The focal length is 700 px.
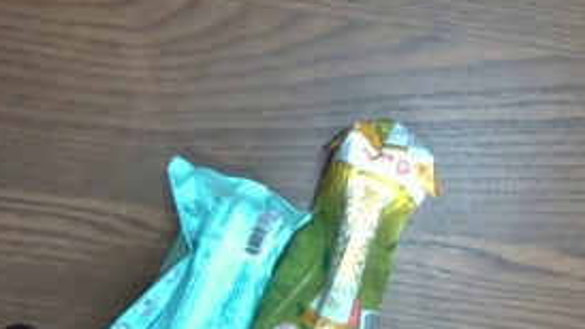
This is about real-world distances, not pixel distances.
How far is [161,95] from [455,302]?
0.672ft

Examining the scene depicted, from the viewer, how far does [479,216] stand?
0.399 meters

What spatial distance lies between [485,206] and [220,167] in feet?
0.506

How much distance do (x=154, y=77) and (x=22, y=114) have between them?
2.85 inches

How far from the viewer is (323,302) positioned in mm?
354

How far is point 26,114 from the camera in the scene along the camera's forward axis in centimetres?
40.5

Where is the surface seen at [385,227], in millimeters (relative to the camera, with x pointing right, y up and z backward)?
(49, -33, -361)

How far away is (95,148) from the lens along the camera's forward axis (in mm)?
403

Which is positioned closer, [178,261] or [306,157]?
[178,261]

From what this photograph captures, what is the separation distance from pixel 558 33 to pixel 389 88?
0.378 feet

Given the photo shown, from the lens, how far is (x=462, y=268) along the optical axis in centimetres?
39.5

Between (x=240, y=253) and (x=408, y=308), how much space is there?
0.103 meters

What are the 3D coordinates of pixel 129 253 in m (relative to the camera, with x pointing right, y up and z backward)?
(-0.086, -0.047, -0.396)

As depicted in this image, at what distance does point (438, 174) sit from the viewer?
1.317 ft

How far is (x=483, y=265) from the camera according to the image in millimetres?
396

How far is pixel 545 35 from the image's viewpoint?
0.413 m

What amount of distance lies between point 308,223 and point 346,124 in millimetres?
63

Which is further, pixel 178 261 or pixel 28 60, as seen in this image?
pixel 28 60

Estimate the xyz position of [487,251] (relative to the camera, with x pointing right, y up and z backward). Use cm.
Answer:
(11.5, -5.1, -39.7)

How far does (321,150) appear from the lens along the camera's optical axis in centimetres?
40.3
